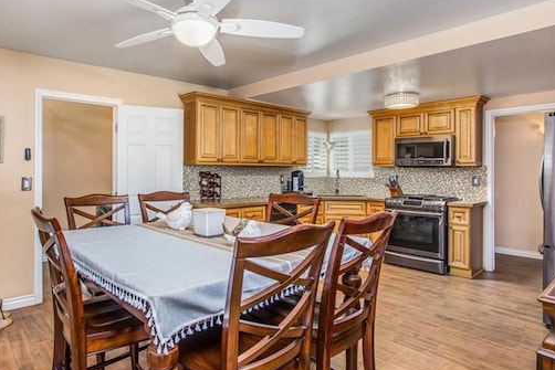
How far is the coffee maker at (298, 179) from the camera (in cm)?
562.5
